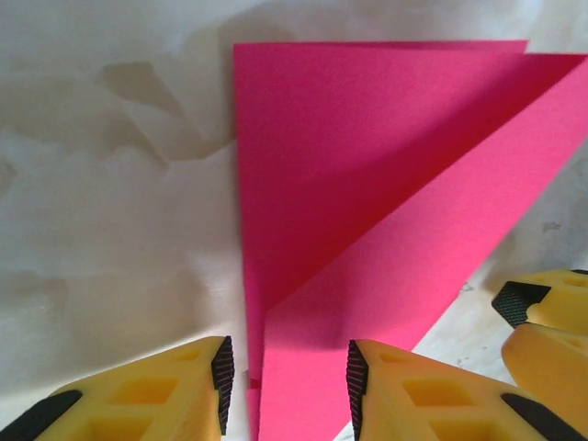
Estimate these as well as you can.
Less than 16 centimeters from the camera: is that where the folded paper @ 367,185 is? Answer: yes
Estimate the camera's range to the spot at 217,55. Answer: approx. 7.2 centimeters
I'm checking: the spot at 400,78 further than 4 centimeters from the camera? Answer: yes
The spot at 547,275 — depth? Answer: approx. 15.5 centimeters
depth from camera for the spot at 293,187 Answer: approx. 9.0 centimeters
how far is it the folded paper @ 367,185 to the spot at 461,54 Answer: approx. 4.2 centimeters
